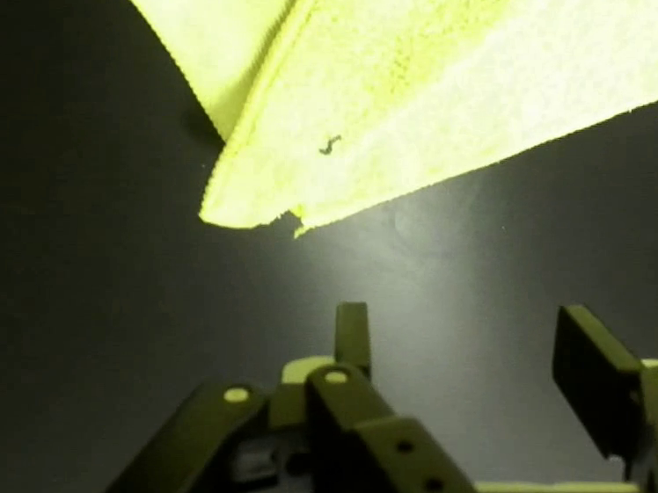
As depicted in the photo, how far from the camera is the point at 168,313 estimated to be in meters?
0.314

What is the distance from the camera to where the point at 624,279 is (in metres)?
0.331

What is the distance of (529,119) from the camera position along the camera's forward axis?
9.97 inches

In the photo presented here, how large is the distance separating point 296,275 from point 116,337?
0.319 ft

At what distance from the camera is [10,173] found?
0.259 meters

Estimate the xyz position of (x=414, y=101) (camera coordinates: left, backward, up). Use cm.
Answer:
(-3.2, -23.9, 5.4)

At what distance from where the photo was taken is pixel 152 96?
240 millimetres

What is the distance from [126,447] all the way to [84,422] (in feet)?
0.103

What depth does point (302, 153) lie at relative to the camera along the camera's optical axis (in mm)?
244

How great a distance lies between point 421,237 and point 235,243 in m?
0.084

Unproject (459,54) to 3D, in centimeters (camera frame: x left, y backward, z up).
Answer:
(-4.7, -23.0, 6.9)

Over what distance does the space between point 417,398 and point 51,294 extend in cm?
20.9

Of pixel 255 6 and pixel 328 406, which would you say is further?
pixel 255 6

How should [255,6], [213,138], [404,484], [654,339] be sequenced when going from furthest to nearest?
1. [654,339]
2. [213,138]
3. [255,6]
4. [404,484]

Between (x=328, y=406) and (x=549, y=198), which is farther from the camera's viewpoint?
(x=549, y=198)

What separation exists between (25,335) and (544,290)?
258 millimetres

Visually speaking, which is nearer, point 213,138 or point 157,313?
point 213,138

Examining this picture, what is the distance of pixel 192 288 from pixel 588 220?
0.617 feet

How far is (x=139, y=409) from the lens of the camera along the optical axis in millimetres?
362

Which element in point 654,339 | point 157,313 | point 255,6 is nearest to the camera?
point 255,6

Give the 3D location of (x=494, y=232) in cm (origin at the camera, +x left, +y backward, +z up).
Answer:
(-7.7, -29.7, 0.7)

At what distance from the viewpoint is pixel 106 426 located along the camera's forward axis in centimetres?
36.9

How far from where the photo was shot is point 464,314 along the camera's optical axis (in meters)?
0.334
